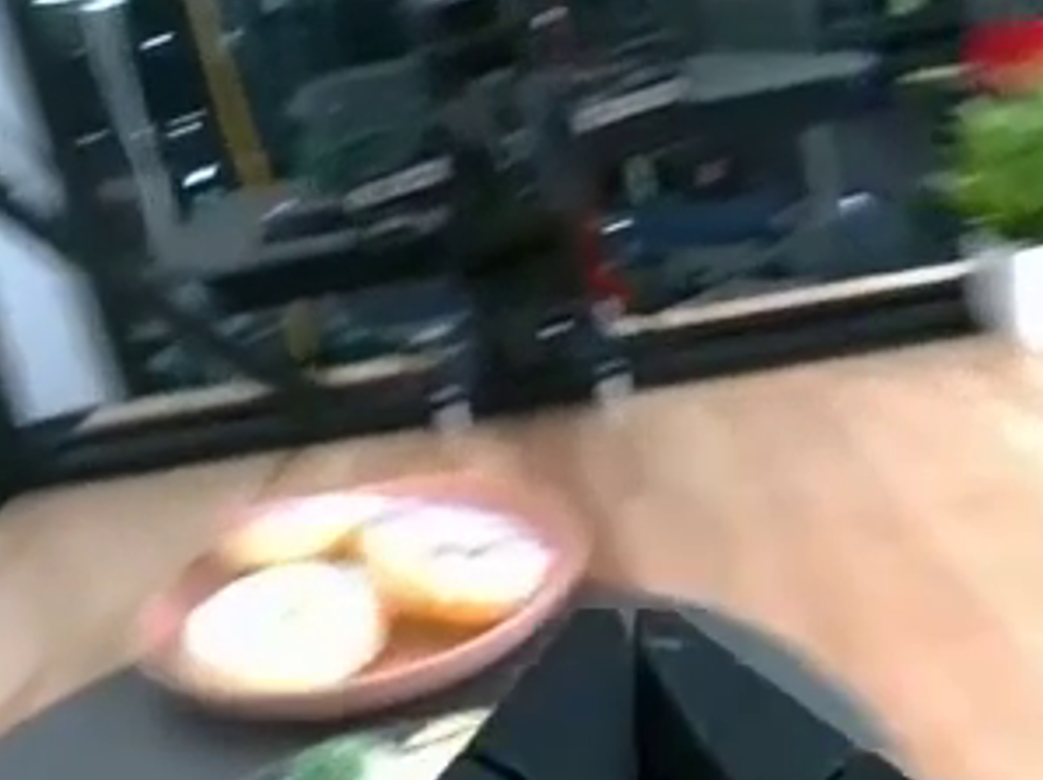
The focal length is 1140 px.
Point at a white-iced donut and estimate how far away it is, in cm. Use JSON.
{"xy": [295, 529], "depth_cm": 50.8}
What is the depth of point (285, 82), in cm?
349.0
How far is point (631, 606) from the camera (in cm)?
49.3
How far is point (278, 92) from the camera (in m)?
3.492
